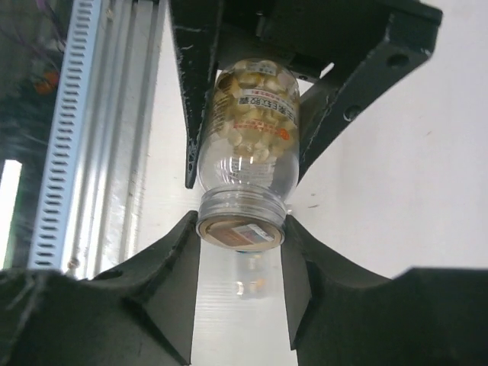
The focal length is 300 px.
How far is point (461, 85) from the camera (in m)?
0.46
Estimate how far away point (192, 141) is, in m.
0.16
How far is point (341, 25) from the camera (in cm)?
11.9
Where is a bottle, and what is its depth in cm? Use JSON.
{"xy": [248, 159], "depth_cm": 12.9}
